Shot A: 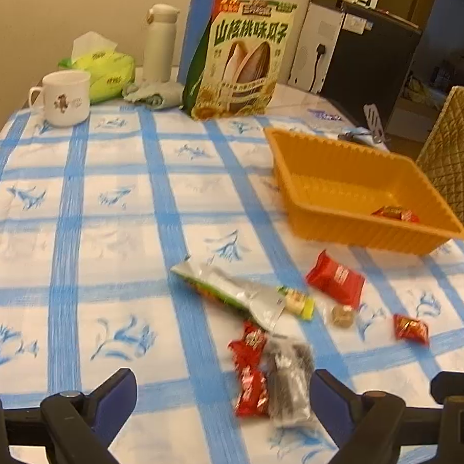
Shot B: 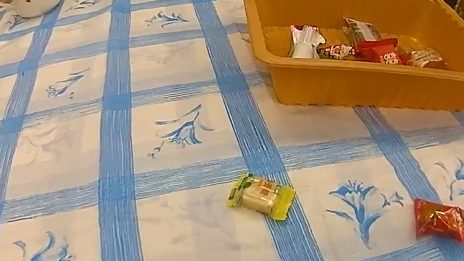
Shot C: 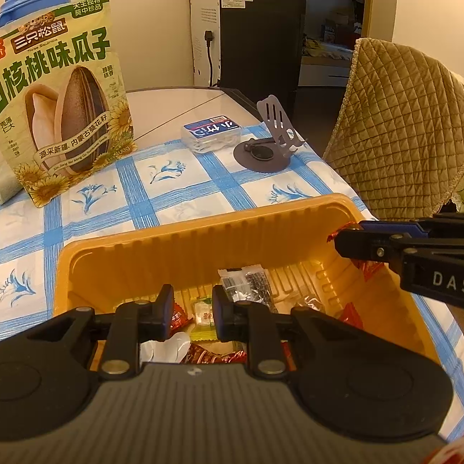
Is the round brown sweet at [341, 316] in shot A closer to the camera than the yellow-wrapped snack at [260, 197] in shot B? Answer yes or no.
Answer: no
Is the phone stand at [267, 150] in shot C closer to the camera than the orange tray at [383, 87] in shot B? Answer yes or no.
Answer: no
